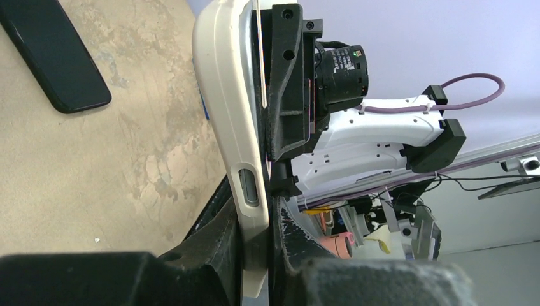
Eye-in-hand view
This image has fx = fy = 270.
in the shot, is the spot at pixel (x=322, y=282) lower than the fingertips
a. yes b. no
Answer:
a
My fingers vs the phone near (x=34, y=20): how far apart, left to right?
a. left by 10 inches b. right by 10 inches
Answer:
a
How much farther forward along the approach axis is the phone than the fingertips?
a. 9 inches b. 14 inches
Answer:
a
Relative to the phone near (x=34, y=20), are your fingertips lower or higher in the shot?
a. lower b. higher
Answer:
a
